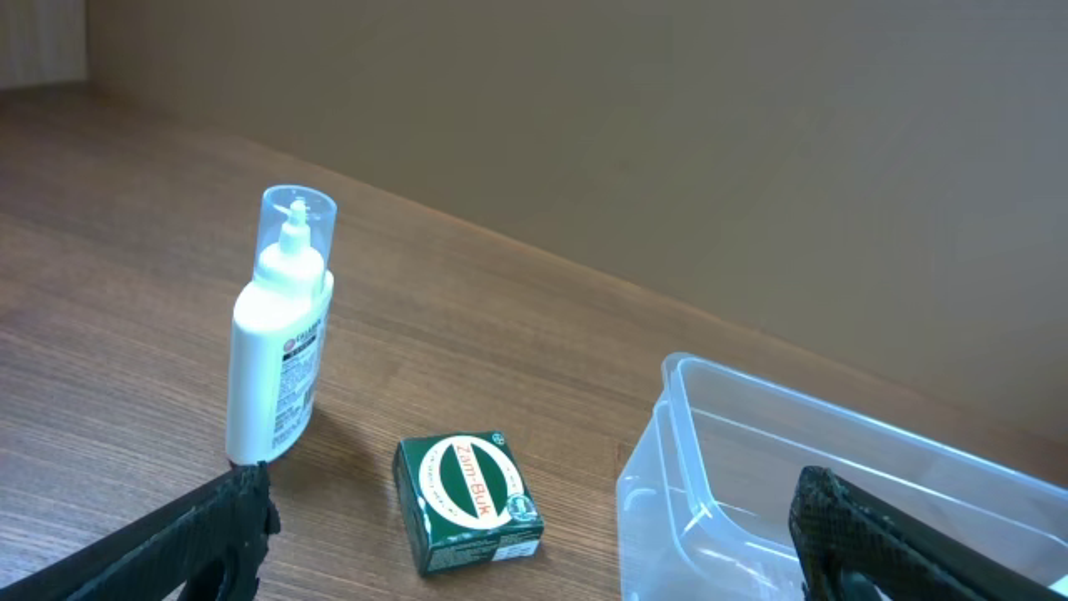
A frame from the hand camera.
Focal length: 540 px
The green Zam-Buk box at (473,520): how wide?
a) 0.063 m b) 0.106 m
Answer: a
